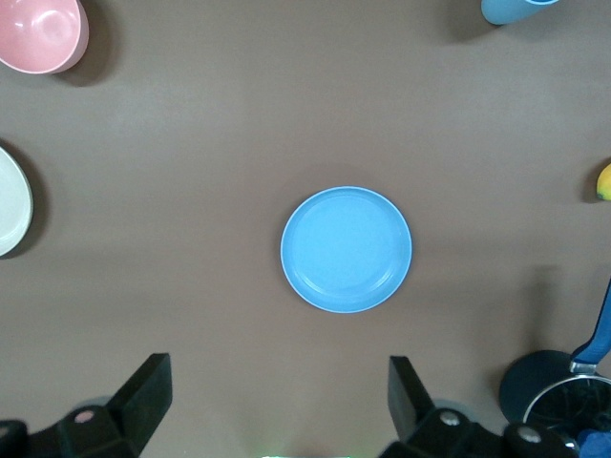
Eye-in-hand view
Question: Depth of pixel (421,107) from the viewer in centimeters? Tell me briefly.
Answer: About 54.4 cm from the camera.

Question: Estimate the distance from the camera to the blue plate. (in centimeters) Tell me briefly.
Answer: It's about 58.1 cm away.

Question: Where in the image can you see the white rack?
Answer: The camera can't see the white rack from here.

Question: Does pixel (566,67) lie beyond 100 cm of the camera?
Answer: No

